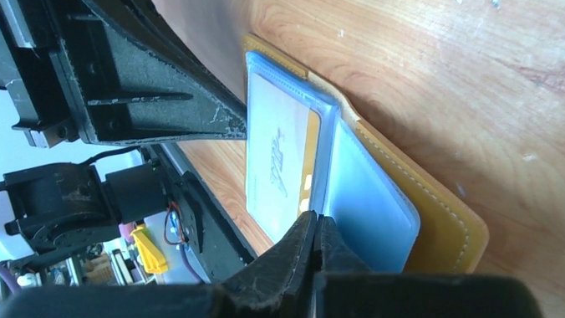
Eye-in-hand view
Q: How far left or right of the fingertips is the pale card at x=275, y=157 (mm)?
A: left by 21
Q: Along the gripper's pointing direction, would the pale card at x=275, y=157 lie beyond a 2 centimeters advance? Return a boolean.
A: True
